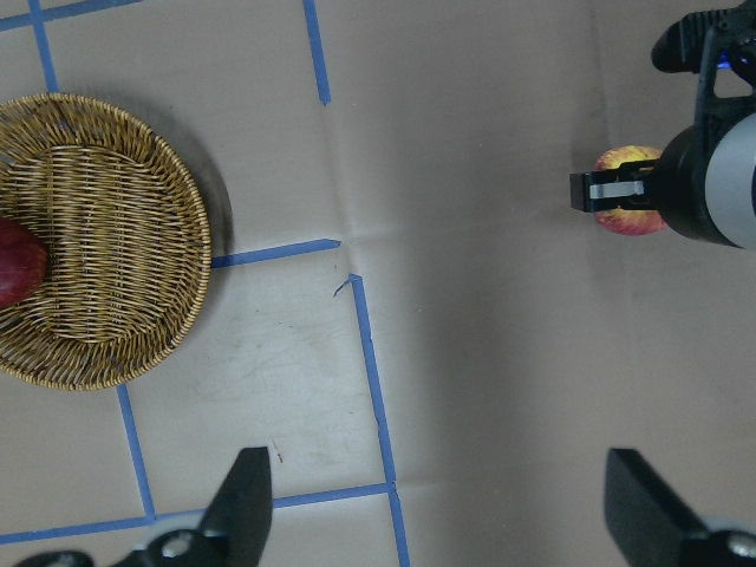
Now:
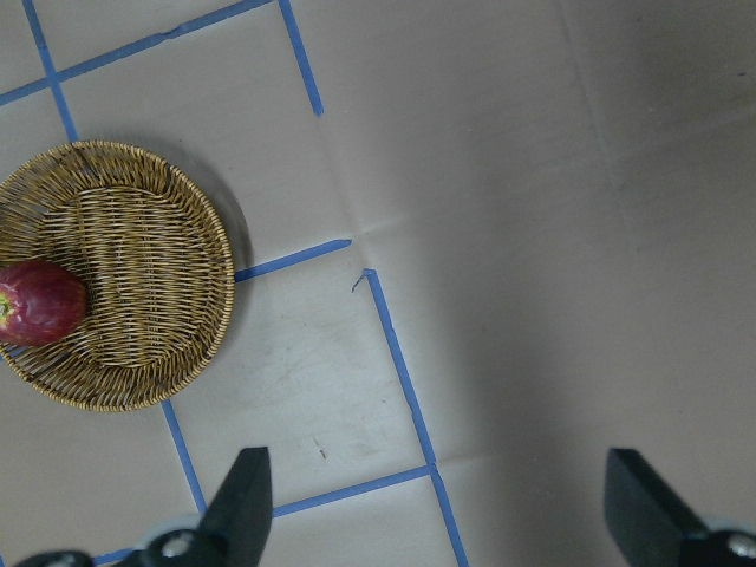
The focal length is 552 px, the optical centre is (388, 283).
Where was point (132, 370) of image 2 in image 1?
[88, 346]
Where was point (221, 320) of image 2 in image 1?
[191, 309]
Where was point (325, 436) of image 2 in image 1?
[285, 440]
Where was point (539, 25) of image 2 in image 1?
[571, 46]
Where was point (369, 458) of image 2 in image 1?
[327, 468]
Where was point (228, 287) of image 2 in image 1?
[203, 275]
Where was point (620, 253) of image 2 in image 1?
[615, 296]
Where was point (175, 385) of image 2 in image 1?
[132, 370]
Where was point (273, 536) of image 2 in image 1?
hidden
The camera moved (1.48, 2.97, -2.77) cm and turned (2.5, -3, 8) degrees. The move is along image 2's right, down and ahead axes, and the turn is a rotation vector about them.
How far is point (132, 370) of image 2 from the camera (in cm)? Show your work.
Match in image 1: (88, 346)
Lens distortion: small
Corrected for the turn = (88, 346) rotated by (-2.5, 3, -8) degrees = (135, 407)
Parallax in y = 407 - 370 = 37 px
Pixels from centre = 407 - 283 = 124 px
Depth = (focal length * move down - pixels from centre * move ahead) / parallax = (552 * 2.97 - 124 * (-2.77)) / 37 = (1639.44 - (-343.48)) / 37 = 1982.92 / 37 = 53.6 cm
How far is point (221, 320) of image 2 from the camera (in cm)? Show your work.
Match in image 1: (191, 309)
Lens distortion: small
Corrected for the turn = (191, 309) rotated by (-2.5, 3, -8) degrees = (229, 357)
Parallax in y = 357 - 320 = 37 px
Pixels from centre = 357 - 283 = 74 px
Depth = (focal length * move down - pixels from centre * move ahead) / parallax = (552 * 2.97 - 74 * (-2.77)) / 37 = (1639.44 - (-204.98)) / 37 = 1844.42 / 37 = 49.8 cm
